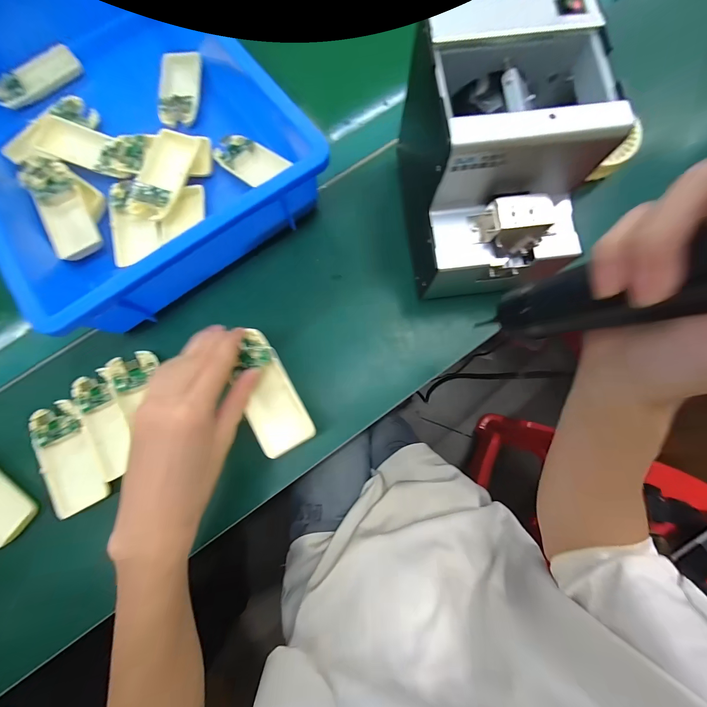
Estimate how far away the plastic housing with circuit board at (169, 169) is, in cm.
33.7
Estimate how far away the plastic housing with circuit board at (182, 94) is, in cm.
37.4
